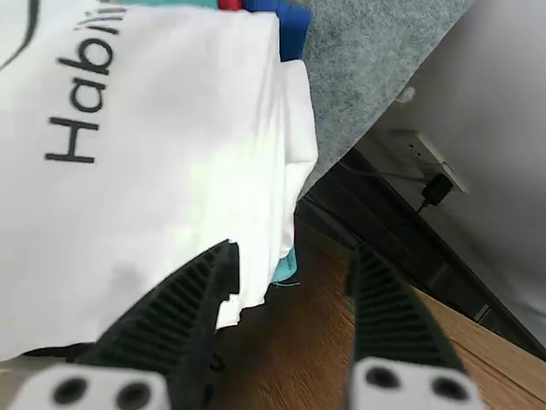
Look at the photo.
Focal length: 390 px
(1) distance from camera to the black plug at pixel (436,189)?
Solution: 33.5 in
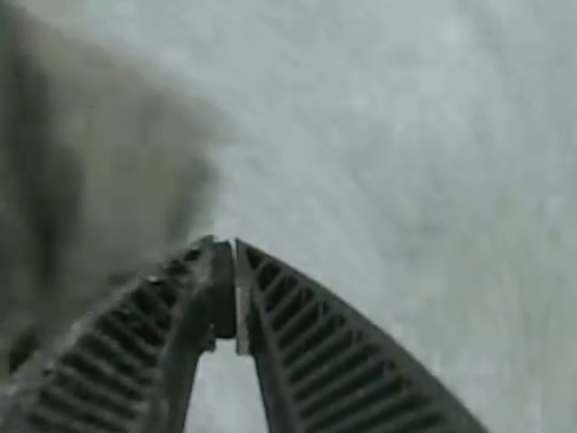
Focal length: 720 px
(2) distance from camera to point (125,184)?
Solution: 9.0 in
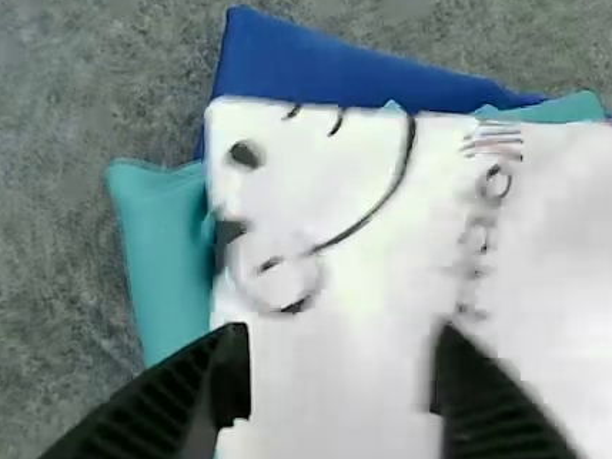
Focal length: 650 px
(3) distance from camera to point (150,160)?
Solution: 8.8 in
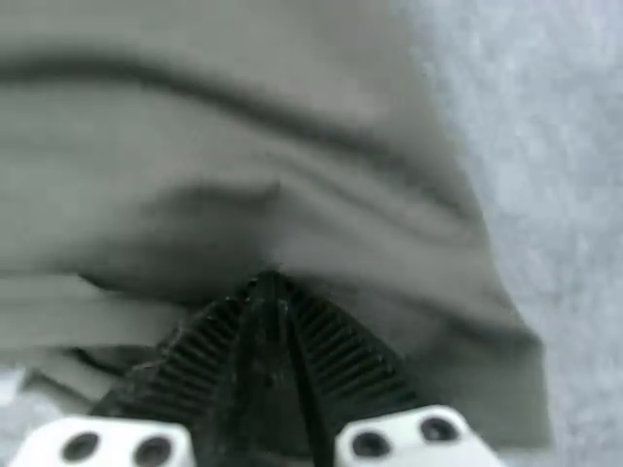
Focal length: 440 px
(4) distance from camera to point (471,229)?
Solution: 5.0 in
